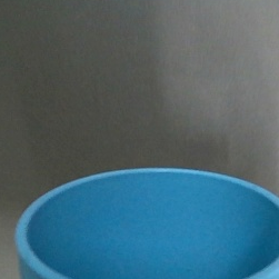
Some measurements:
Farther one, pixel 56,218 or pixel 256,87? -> Pixel 256,87
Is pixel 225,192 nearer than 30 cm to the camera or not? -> Yes
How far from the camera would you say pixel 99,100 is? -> 17.4 cm
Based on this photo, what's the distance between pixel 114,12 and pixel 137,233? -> 8.6 cm
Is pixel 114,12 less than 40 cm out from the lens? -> Yes
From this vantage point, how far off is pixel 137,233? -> 16.1 cm
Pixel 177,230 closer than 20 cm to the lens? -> Yes
